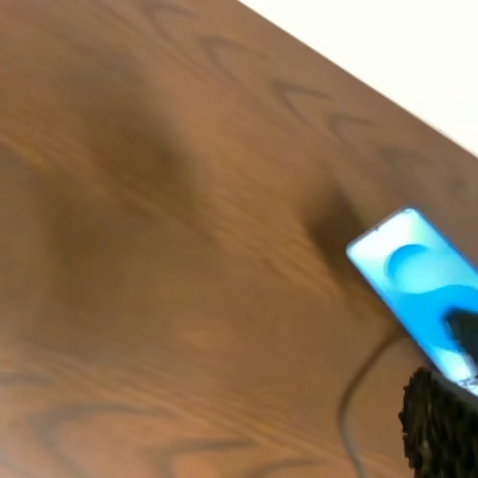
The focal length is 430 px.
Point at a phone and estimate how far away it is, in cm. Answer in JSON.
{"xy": [428, 283], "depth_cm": 35.5}
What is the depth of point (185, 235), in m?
0.462
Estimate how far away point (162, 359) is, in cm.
41.9
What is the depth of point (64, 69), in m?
0.451
